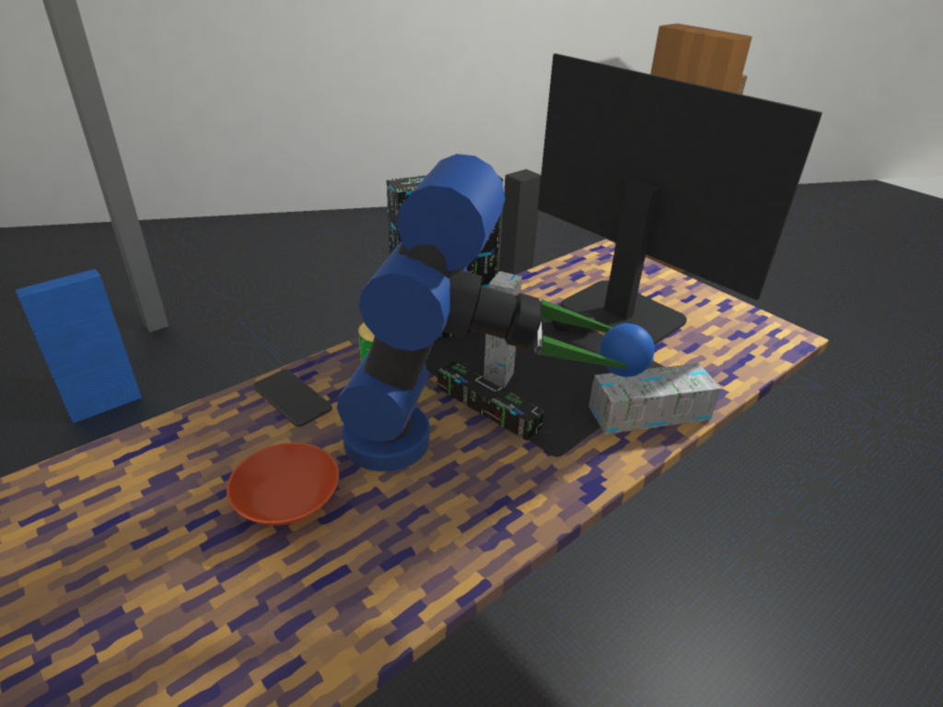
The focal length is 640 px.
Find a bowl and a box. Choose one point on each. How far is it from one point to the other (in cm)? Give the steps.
Bowl: at (283, 483), depth: about 91.2 cm
Box: at (490, 399), depth: about 102.3 cm
Offset across the image: about 31.8 cm
Depth offset = 102.3 - 91.2 = 11.1 cm
Total distance = sqrt(offset across the image^2 + depth offset^2) = sqrt(31.8^2 + 11.1^2) = 33.7 cm
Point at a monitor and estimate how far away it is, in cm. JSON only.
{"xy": [669, 180], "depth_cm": 113.3}
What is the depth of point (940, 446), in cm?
229.0
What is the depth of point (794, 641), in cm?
165.7
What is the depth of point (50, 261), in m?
3.168
